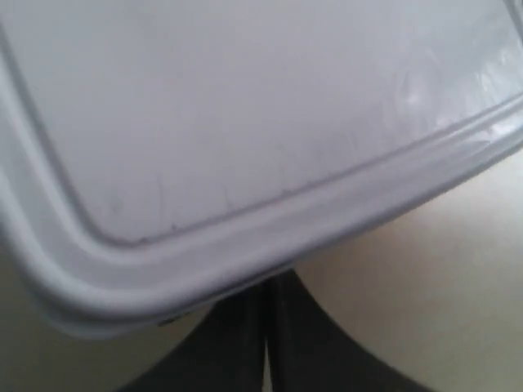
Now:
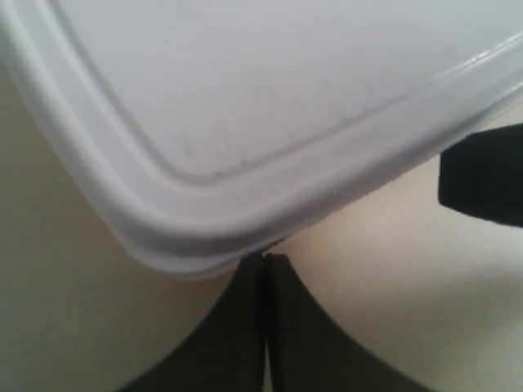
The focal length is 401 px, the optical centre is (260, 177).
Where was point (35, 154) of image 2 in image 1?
out of view
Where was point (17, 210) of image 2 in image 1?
out of view
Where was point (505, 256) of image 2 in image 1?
out of view
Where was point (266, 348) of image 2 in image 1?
on the gripper
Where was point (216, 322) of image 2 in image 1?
on the gripper
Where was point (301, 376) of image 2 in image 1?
on the gripper
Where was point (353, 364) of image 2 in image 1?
on the gripper
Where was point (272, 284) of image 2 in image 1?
on the gripper
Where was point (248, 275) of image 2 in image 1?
on the gripper
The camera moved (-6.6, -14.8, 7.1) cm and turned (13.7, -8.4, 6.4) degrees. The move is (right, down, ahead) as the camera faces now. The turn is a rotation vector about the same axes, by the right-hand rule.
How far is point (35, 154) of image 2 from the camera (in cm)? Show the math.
Match in image 1: out of view, so can't triangulate
Depth by eye ~ 14.8 cm
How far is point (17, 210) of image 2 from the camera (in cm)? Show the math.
Match in image 1: out of view, so can't triangulate
Depth by eye ~ 13.8 cm
